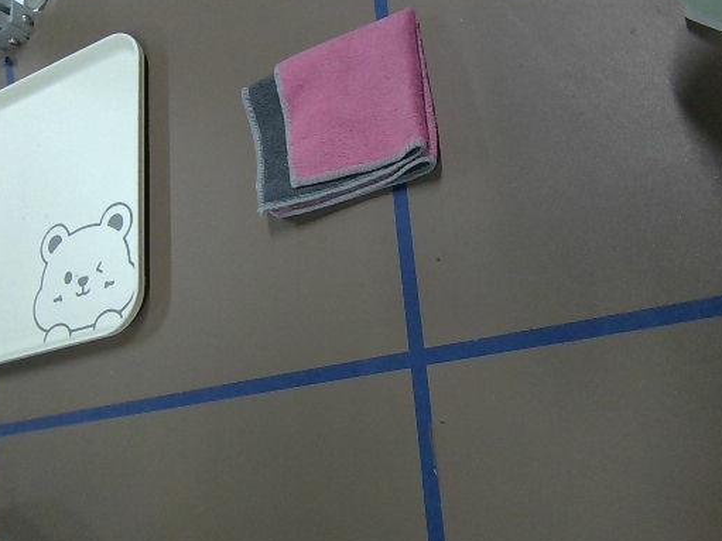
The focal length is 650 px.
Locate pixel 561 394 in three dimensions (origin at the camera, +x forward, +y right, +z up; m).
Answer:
(0.342, 0.106, -0.066)

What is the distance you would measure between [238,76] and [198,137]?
56 millimetres

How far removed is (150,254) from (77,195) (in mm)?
108

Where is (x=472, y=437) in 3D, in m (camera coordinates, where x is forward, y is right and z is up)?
(0.361, 0.062, -0.092)

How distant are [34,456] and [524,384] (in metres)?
0.390

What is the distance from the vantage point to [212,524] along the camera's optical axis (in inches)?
16.98

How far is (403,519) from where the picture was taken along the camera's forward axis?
370 mm

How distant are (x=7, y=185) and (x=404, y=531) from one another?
18.97 inches

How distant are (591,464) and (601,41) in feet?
0.780

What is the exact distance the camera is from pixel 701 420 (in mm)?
309

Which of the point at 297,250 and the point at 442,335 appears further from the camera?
the point at 297,250

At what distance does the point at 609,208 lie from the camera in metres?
0.350

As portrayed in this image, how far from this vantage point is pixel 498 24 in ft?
1.335

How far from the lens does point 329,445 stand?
0.403 meters

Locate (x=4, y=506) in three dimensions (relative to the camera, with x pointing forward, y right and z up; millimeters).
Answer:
(526, -277, -184)

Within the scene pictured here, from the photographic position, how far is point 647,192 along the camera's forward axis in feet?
1.122

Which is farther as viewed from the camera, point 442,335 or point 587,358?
point 442,335

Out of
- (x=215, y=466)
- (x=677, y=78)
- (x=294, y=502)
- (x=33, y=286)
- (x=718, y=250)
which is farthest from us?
(x=33, y=286)

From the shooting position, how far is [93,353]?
51.5 centimetres

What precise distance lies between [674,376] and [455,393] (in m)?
0.116

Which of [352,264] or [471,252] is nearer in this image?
[471,252]

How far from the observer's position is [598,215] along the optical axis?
1.156ft

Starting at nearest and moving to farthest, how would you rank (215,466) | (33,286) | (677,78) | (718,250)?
(718,250)
(677,78)
(215,466)
(33,286)
